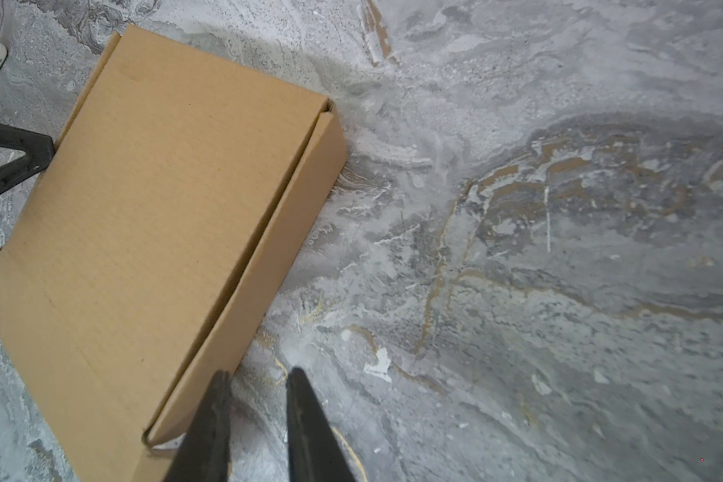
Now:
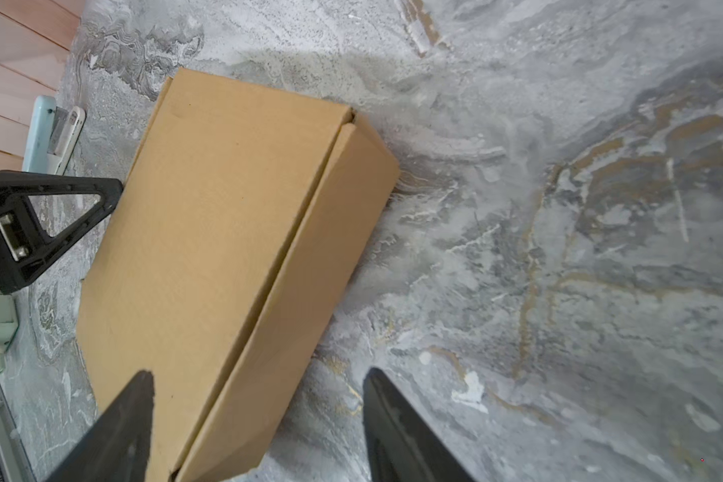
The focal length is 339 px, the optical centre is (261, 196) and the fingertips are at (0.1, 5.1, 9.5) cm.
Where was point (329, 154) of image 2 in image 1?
[309, 136]
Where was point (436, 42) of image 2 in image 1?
[388, 55]
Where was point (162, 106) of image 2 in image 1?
[109, 62]
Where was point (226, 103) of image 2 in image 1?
[193, 72]
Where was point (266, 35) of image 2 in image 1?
[229, 11]
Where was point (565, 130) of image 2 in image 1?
[479, 152]
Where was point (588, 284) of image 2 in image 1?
[479, 280]
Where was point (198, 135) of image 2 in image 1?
[155, 99]
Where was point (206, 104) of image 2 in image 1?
[167, 69]
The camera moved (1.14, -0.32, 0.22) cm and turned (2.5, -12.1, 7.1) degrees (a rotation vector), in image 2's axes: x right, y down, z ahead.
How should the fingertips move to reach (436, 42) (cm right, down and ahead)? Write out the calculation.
Match in image 1: (388, 55)
Lens distortion: small, but non-square pixels can throw off triangulation
Depth ≈ 17.5 cm
Right of the camera ≈ 9.1 cm
Down from the camera ≈ -7.5 cm
From the fingertips = (right, down, depth) - fingertips = (9.1, -7.5, 17.5) - (0.1, 5.1, 9.5) = (9.0, -12.6, 8.0) cm
Between the fingers? no
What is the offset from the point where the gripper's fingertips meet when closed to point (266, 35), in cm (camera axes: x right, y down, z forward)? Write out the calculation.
Match in image 1: (229, 11)
Lens distortion: small, but non-square pixels can throw off triangulation
Depth ≈ 25.6 cm
Right of the camera ≈ 0.4 cm
Down from the camera ≈ -11.4 cm
From the fingertips = (right, down, depth) - fingertips = (0.4, -11.4, 25.6) - (0.1, 5.1, 9.5) = (0.3, -16.5, 16.1) cm
Between the fingers? no
